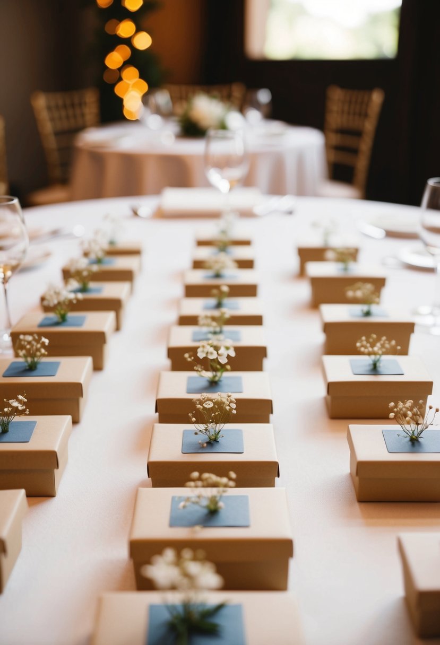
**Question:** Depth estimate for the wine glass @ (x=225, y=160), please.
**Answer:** 7 ft.

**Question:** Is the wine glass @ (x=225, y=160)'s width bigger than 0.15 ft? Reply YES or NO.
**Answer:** YES.

